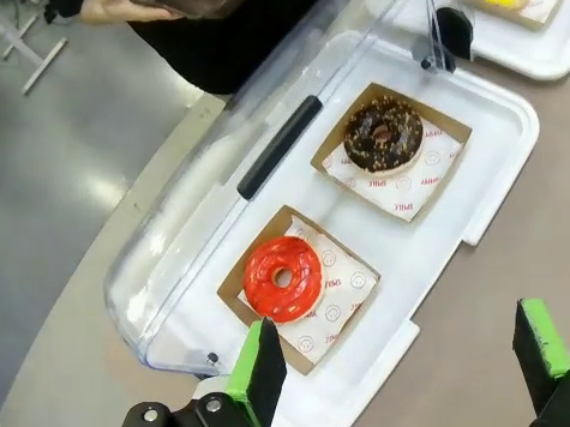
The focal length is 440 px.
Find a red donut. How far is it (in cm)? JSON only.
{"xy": [286, 253], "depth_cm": 44.0}
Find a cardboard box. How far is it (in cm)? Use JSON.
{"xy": [276, 229], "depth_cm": 46.3}
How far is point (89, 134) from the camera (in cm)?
168.0
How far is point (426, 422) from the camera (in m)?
0.39
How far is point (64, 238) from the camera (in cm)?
148.2
